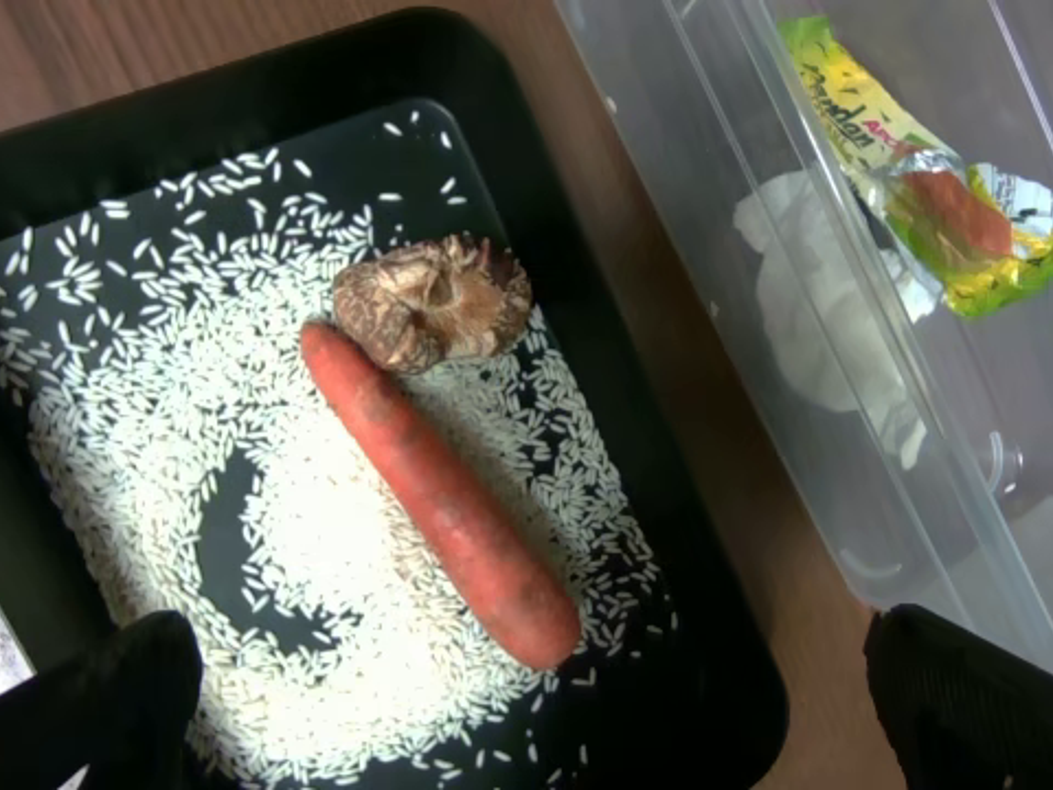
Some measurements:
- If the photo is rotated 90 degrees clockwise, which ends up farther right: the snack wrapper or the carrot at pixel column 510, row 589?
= the snack wrapper
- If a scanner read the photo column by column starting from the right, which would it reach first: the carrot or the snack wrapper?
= the snack wrapper
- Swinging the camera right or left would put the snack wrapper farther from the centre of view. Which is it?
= left
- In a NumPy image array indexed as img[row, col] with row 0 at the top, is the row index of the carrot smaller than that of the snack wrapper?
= no
